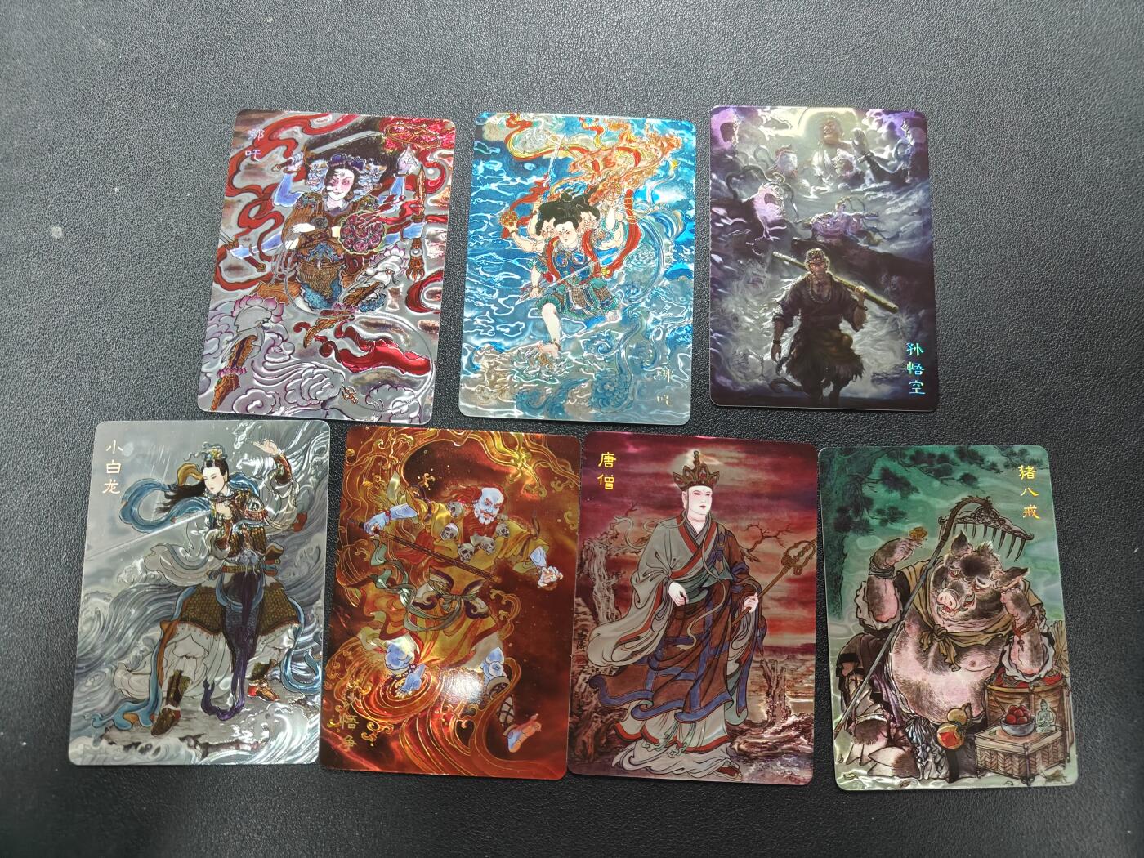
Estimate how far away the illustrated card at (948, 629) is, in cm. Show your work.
Opposite edges: (944, 445), (944, 789)
Real size: about 9.1 cm
Size in the image = 789 - 445 = 344 px
Focal length: about 790 px
Distance = focal length * real size / size in the image = 790 * 9.1 / 344 = 20.9 cm
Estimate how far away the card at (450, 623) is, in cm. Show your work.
Opposite edges: (450, 428), (450, 774)
Real size: about 9.1 cm
Size in the image = 774 - 428 = 346 px
Distance = focal length * real size / size in the image = 790 * 9.1 / 346 = 20.8 cm
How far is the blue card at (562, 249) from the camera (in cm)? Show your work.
Opposite edges: (576, 114), (578, 421)
Real size: about 8.6 cm
Size in the image = sqrt((578 - 576)^2 + (421 - 114)^2) = 307 px
Distance = focal length * real size / size in the image = 790 * 8.6 / 307 = 22.1 cm
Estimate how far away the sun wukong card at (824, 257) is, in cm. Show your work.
Opposite edges: (824, 107), (824, 408)
Real size: about 8.5 cm
Size in the image = 408 - 107 = 301 px
Distance = focal length * real size / size in the image = 790 * 8.5 / 301 = 22.3 cm
